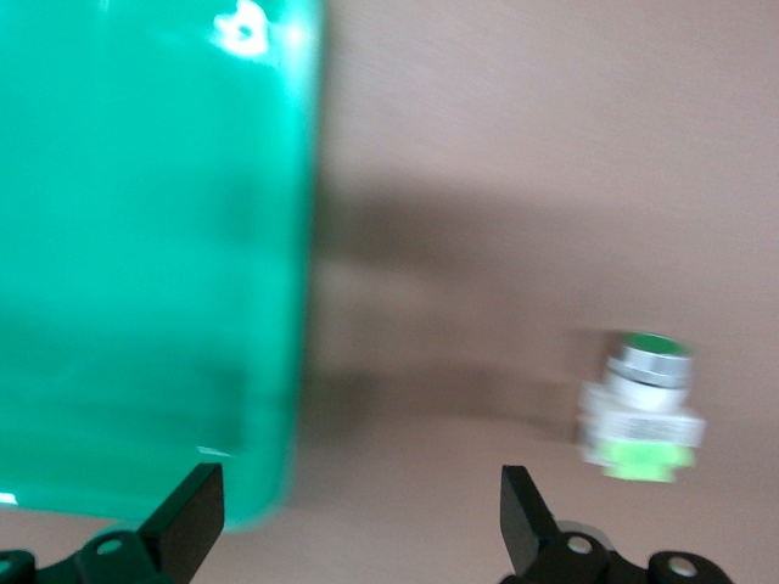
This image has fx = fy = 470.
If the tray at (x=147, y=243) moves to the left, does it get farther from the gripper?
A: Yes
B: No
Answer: A
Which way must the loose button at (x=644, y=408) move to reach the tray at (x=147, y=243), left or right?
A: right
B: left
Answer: B
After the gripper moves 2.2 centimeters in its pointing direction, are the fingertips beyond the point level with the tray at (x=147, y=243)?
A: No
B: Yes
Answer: A
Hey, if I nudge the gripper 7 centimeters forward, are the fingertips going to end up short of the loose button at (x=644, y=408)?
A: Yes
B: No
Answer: B
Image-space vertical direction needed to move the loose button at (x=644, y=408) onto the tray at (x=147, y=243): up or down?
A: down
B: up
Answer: B
